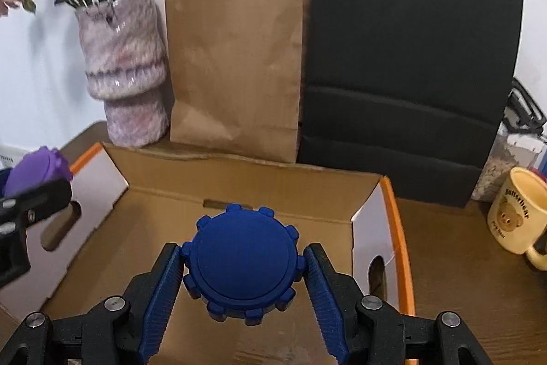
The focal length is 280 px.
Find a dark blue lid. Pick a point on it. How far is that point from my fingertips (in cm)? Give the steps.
Where the fingertips would meet: at (246, 252), depth ~ 12.9 cm
Dark blue lid: at (243, 260), depth ~ 10.7 cm
Forward = object depth - fingertip depth = 10.7 - 12.9 = -2.2 cm
Right of the fingertips ~ -0.1 cm
Down from the fingertips ~ -0.3 cm
Straight-line distance = sqrt(forward**2 + right**2 + down**2) = sqrt((-2.2)**2 + (-0.1)**2 + (-0.3)**2) = 2.2 cm
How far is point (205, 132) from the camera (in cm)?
41.8
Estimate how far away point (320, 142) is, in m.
0.330
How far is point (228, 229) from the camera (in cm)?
11.5
